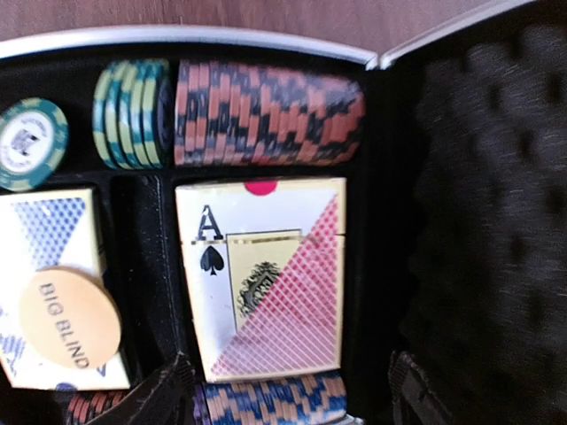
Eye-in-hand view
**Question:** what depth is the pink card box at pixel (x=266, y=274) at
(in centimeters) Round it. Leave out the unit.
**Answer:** 12

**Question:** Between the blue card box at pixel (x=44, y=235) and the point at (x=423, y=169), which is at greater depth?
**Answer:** point at (x=423, y=169)

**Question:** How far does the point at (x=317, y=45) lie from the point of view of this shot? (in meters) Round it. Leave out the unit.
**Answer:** 0.11

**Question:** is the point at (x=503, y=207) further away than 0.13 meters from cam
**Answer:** no

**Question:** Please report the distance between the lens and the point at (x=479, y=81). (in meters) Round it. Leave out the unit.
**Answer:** 0.08

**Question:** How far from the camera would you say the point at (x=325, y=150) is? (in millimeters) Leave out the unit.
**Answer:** 112

